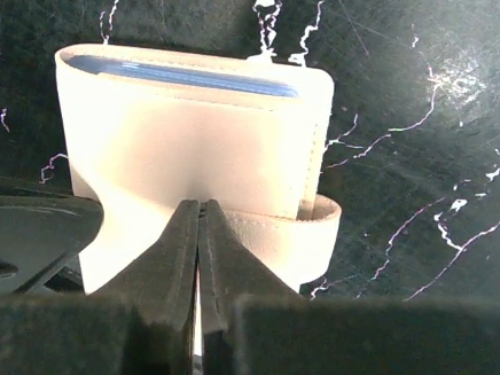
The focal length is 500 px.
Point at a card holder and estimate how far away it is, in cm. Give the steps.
Pixel: (174, 138)
Edges: (70, 168), (320, 165)
Size in the image = sqrt((320 - 70)^2 + (168 - 165)^2) = 250 px
Actual size: about 8.1 cm
Depth = focal length * actual size / size in the image = 500 * 8.1 / 250 = 16.2 cm
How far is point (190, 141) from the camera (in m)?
0.15
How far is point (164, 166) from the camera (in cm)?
15.4
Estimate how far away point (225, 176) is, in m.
0.15
